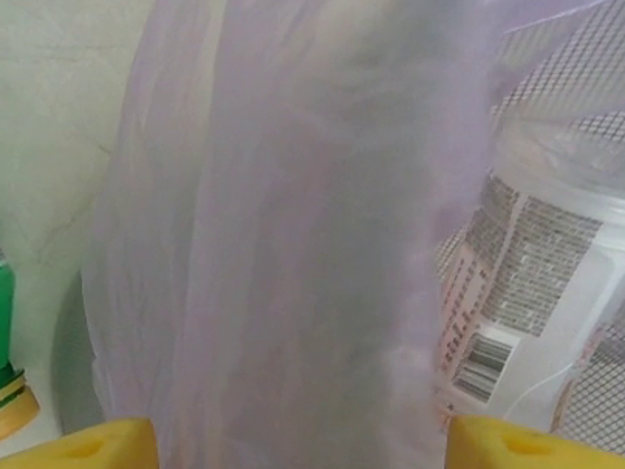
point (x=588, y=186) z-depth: 206 mm
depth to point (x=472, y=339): 237 mm
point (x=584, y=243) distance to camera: 209 mm
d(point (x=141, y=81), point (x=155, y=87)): 9 mm
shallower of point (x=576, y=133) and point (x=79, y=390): Point (x=576, y=133)
